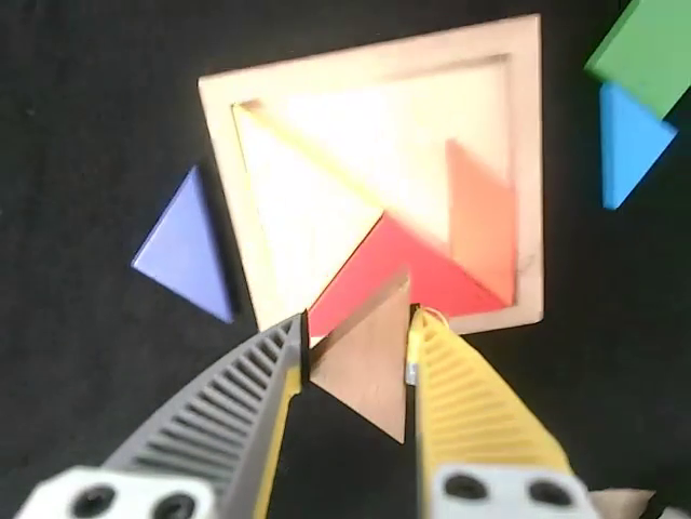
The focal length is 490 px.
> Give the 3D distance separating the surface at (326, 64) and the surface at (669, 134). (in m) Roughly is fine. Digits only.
0.13
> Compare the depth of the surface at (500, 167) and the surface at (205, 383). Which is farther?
surface at (500, 167)
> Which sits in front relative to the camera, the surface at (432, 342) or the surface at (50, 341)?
surface at (432, 342)
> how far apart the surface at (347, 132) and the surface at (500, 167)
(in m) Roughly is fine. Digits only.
0.06
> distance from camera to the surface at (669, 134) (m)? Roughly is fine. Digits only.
0.19
